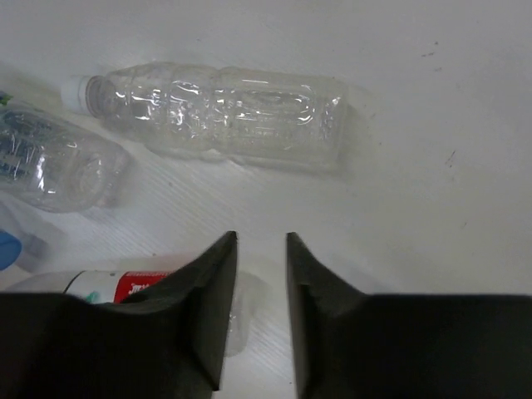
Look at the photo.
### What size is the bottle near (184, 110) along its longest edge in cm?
23.9 cm

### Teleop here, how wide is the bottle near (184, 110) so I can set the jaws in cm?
7.4 cm

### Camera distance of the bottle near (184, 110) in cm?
27.8 cm

